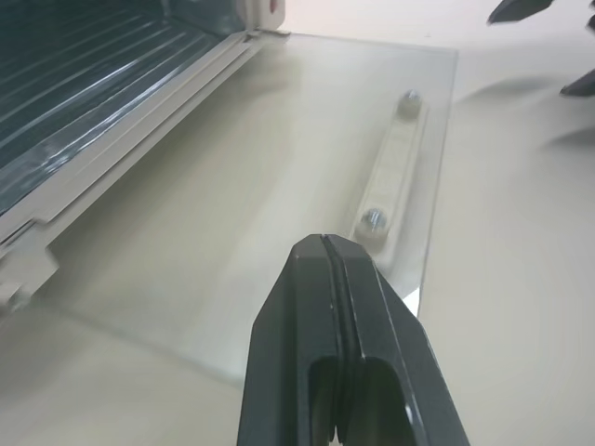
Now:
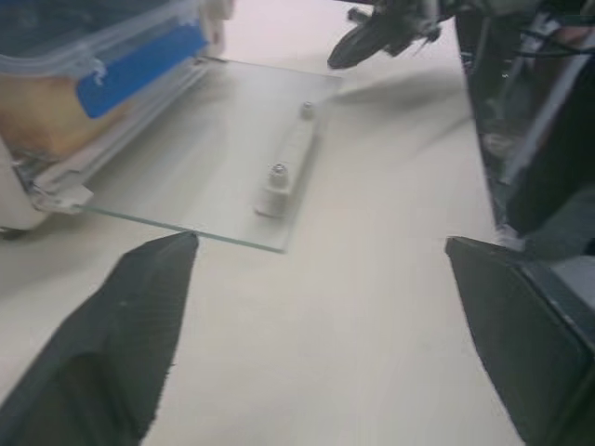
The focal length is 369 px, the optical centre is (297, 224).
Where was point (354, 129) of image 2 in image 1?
[483, 137]
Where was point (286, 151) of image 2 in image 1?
[378, 176]
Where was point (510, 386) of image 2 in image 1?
on the gripper
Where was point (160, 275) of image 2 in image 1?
on the gripper
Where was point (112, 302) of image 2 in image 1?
on the gripper
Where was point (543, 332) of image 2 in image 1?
on the gripper
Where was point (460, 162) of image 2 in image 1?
out of view
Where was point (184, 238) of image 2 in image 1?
on the gripper
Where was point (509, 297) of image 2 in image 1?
on the gripper
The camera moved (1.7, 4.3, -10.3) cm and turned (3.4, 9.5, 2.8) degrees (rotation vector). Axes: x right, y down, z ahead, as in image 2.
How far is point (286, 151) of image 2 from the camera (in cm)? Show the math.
Match in image 1: (378, 176)
Lens distortion: small
With the camera's turn undone = (378, 176) rotated by (-3.4, -9.5, -2.8) degrees = (313, 197)
Shift in y = 197 - 151 = 46 px
Pixels from centre = 197 - 224 = -27 px
Depth = (focal length × move down - pixels from centre × move ahead) / shift = (369 × 4.3 - (-27) × (-10.3)) / 46 = (1586.7 - 278.1) / 46 = 1308.6 / 46 = 28.4 cm
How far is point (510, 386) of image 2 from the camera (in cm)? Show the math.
Match in image 1: it moves with the camera, so can't triangulate
Estimated depth ≈ 7.2 cm
